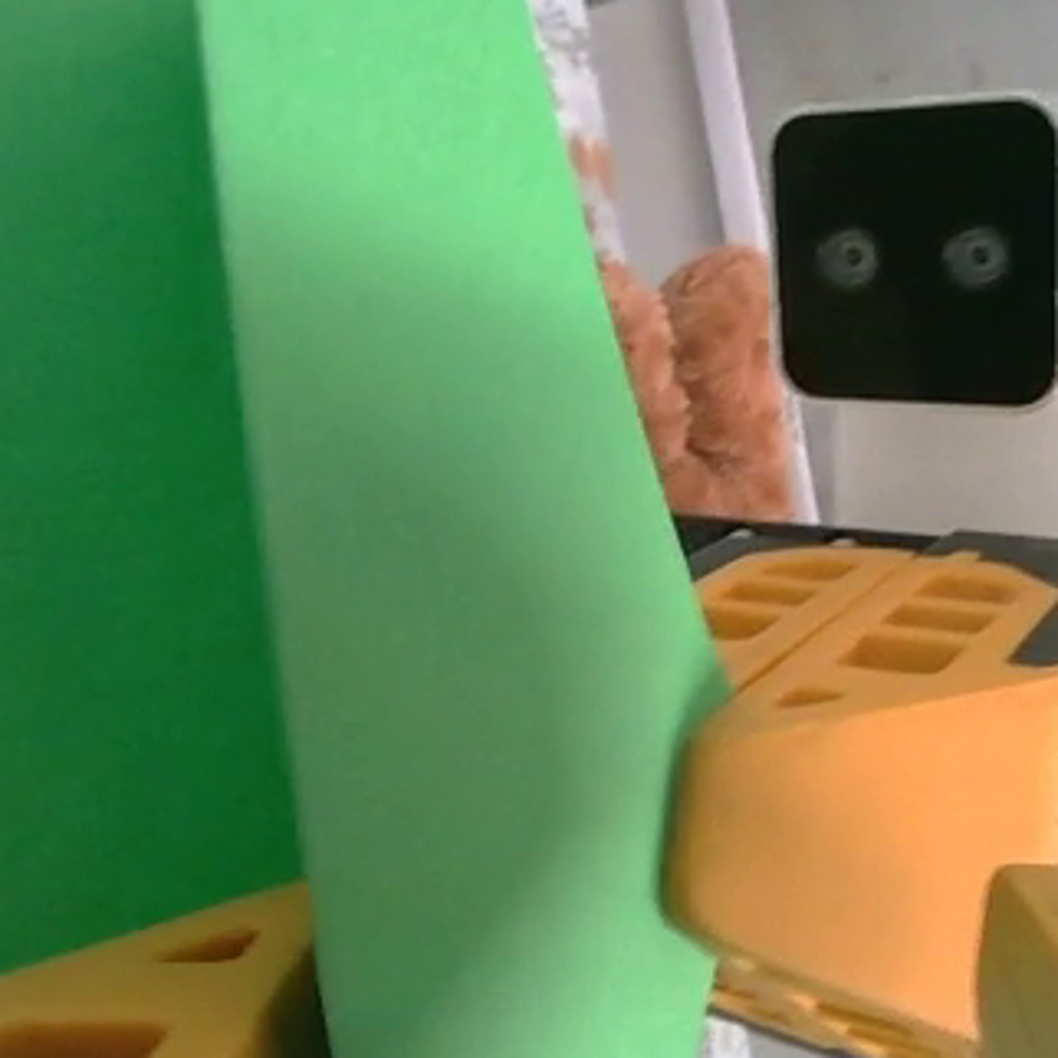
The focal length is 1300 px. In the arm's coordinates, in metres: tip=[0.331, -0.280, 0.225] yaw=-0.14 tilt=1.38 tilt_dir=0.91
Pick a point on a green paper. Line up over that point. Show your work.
Green paper: at (491, 639)
Spot straight below the gripper: (619, 944)
Gap right in the image ≈ -0.023 m
Gap up in the image ≈ 0.014 m
Image right, in the arm's axes = (cos(yaw), sin(yaw)) = (cos(-0.14), sin(-0.14)) = (0.990, -0.140)
Image up, in the arm's axes = (-sin(yaw), cos(yaw)) = (0.140, 0.990)
Move = gap right × image right + gap up × image up = -0.023 × (0.990, -0.140) + 0.014 × (0.140, 0.990) = (-0.021, 0.017) m
Goal = tip + move = (0.331, -0.280) + (-0.021, 0.017) = (0.310, -0.263) m
Distance to move = √((-0.021)² + 0.017²) = 0.027 m
Already lined up (within 0.02 m)? 0.027 ≥ 0.02, so no
